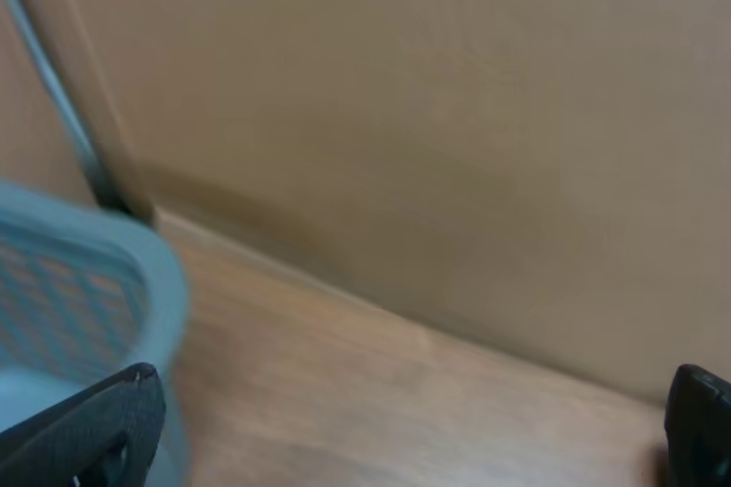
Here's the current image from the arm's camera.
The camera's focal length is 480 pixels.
### am i left of the basket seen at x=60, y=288
nope

### How much does the wrist need to advance for the fingertips to be even with the basket? I need it in inches. Round it.
8 inches

